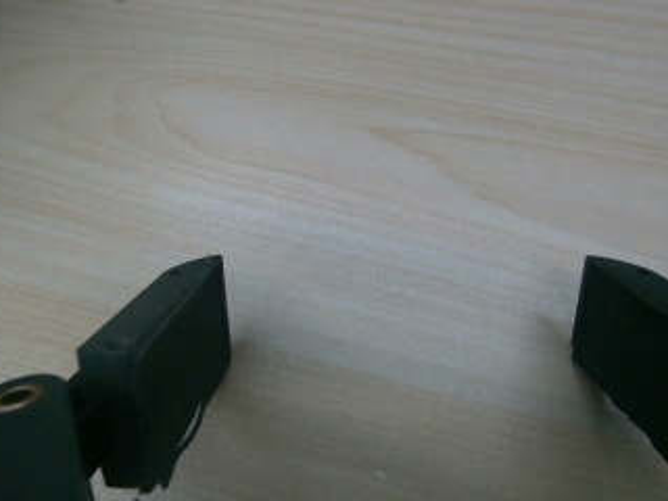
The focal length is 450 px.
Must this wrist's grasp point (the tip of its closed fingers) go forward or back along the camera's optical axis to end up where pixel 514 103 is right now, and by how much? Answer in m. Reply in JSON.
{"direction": "forward", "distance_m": 0.025}

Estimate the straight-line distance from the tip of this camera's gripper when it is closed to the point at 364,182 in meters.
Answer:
0.03

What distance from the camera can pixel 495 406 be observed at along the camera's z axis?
0.10 m

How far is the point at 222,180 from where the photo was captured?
0.422ft

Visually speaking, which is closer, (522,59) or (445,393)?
(445,393)

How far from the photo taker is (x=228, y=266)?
0.12 meters

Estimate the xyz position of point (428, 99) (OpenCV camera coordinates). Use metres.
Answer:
(0.030, -0.047, 0.139)

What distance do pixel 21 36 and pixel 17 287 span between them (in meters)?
0.10

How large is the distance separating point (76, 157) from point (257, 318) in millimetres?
76

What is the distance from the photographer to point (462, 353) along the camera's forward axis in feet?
0.33

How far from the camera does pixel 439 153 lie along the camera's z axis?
129 millimetres

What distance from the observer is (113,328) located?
64 mm

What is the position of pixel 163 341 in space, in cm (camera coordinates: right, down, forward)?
(-2.4, 1.3, 6.5)

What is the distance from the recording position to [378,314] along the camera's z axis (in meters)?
0.11

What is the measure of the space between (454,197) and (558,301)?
3.8cm

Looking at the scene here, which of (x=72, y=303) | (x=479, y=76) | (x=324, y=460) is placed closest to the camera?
(x=324, y=460)

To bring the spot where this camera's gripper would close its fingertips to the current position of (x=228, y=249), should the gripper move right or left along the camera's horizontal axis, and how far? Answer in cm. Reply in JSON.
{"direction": "left", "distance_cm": 4.2}

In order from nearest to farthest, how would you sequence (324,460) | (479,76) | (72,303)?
(324,460) → (72,303) → (479,76)

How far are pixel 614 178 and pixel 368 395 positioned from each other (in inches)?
3.57

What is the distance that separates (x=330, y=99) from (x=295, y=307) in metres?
0.07

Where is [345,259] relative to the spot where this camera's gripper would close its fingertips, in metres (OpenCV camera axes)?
(-0.012, -0.006, 0.003)

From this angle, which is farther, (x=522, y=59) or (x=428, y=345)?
(x=522, y=59)

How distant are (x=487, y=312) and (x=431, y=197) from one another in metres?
0.04

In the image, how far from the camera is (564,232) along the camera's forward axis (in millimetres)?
114

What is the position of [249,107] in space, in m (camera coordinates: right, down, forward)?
(-0.026, -0.044, 0.141)

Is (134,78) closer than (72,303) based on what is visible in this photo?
No

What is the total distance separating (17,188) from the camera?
131mm
